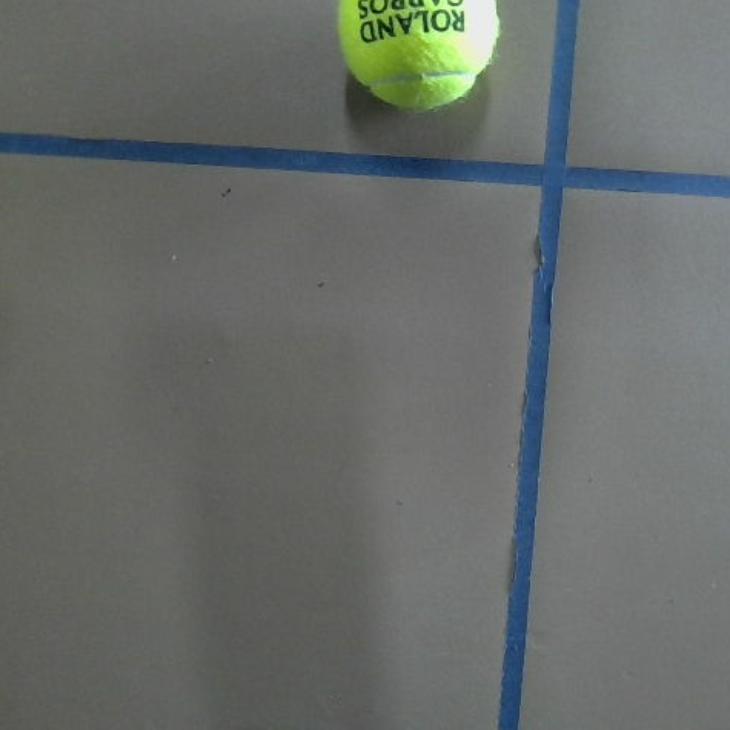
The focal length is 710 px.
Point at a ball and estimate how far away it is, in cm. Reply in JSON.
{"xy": [417, 46], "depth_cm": 28.8}
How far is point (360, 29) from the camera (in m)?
0.294
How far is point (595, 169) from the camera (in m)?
0.346
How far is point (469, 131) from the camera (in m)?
0.348
